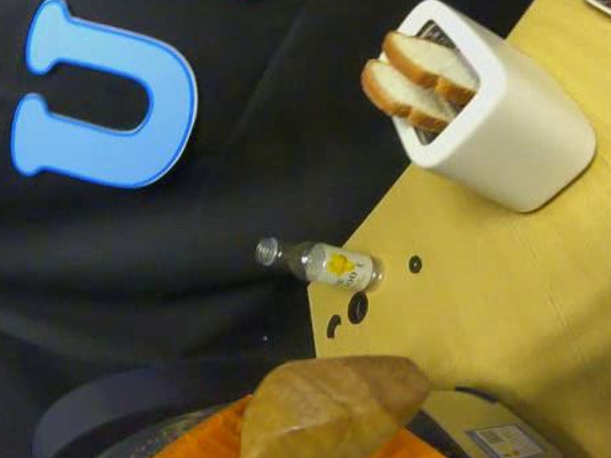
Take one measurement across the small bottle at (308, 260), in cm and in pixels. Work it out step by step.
True span ≈ 19.2 cm
Edges: (258, 248), (377, 278)
Span in pixels = √((377 − 258)² + (278 − 248)²) = 123 px
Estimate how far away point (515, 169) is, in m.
0.34
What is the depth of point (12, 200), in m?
0.63
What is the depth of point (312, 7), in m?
0.51
